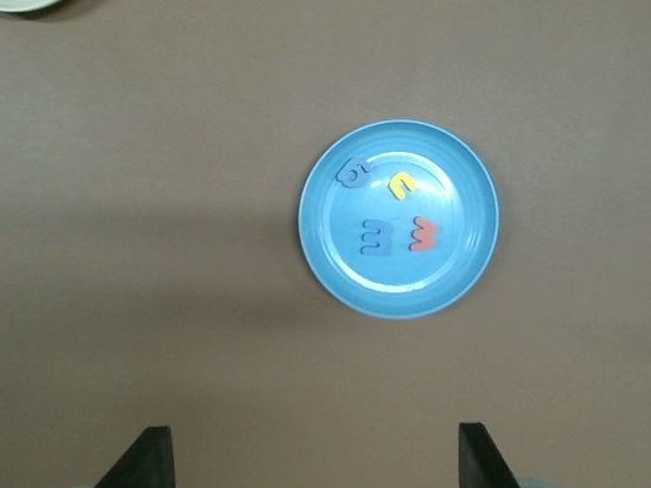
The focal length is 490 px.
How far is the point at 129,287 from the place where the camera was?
20.81 inches

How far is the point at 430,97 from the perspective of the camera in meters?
0.485

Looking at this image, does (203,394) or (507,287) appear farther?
(203,394)

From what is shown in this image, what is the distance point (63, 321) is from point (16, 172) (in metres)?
0.165

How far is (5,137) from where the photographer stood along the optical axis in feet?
1.693

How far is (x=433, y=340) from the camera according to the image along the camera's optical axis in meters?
0.512

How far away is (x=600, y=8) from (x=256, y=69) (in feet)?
1.125

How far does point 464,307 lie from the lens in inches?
19.93

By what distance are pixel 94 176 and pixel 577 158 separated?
0.497 metres

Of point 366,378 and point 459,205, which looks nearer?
point 459,205

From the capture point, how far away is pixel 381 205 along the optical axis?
0.496 meters

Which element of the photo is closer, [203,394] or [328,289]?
[328,289]

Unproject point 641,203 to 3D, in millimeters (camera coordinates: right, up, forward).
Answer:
(325, 41, 481)

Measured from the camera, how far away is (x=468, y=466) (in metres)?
0.132

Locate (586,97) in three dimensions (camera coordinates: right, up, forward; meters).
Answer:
(0.261, 0.147, 0.473)

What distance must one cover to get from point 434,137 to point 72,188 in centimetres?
37.7

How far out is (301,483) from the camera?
1.772 ft
